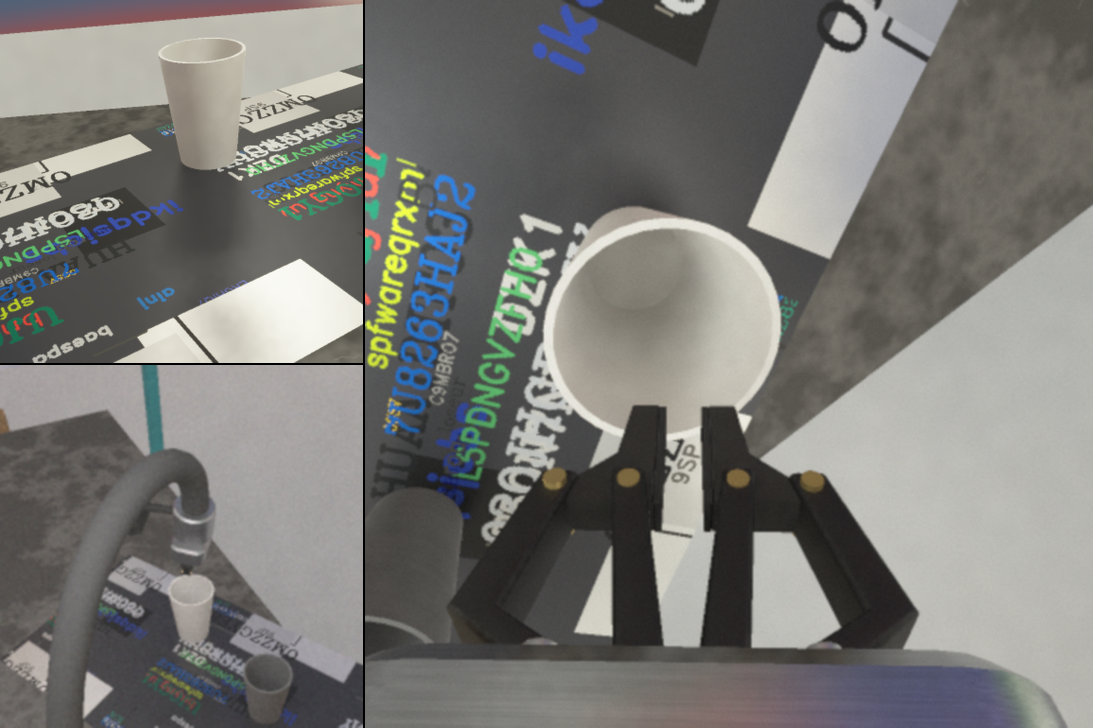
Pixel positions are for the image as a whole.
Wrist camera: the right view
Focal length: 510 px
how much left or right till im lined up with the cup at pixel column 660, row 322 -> Left 1.3 centimetres
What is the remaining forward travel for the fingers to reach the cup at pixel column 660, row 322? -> Approx. 13.4 centimetres
